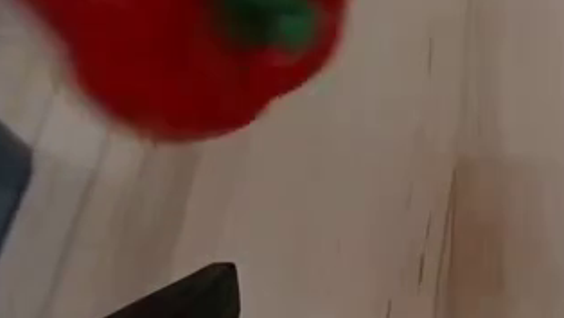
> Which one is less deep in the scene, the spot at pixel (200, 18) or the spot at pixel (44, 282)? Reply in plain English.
Should be the spot at pixel (200, 18).
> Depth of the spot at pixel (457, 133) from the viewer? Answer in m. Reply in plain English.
Approximately 0.229 meters.
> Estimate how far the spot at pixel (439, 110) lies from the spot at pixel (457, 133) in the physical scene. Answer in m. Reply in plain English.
Somewhere around 0.014 meters.
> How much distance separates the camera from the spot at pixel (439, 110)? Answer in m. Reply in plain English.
The camera is 0.238 meters from the spot at pixel (439, 110).
